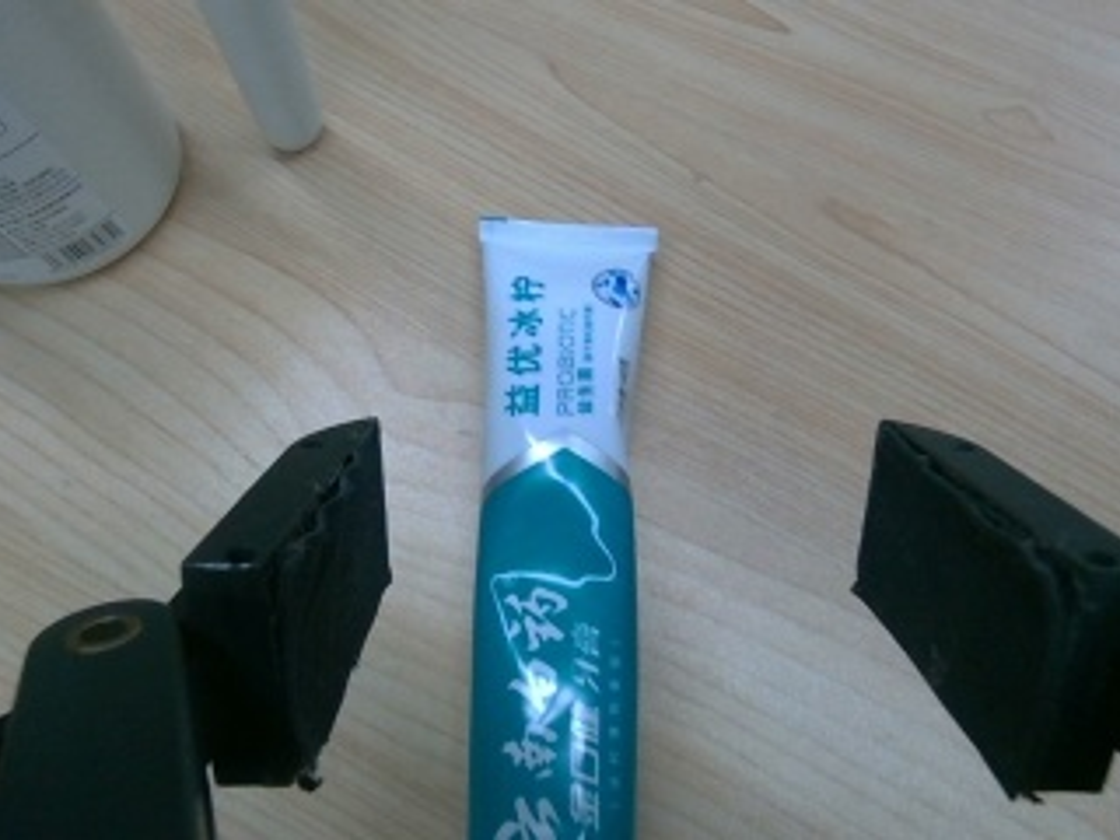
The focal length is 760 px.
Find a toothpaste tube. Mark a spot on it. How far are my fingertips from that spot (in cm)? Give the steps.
Where the fingertips would meet: pixel (618, 463), depth ~ 11.2 cm
Toothpaste tube: pixel (551, 785), depth ~ 14.0 cm
Forward = object depth - fingertip depth = 14.0 - 11.2 = 2.8 cm
Right of the fingertips ~ -1.0 cm
Down from the fingertips ~ 6.1 cm
Straight-line distance = sqrt(forward**2 + right**2 + down**2) = sqrt(2.8**2 + (-1.0)**2 + 6.1**2) = 6.8 cm
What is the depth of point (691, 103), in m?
0.22
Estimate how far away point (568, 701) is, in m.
0.15
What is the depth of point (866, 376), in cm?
19.5
